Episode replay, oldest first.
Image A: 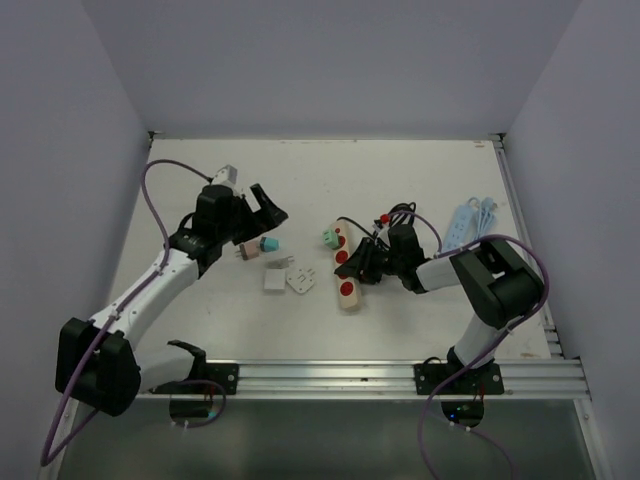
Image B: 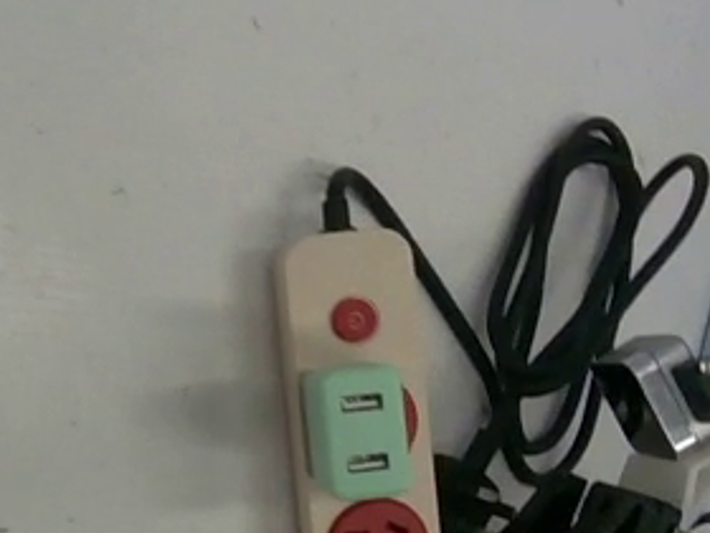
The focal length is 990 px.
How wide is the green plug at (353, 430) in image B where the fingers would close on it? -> 3.0 cm
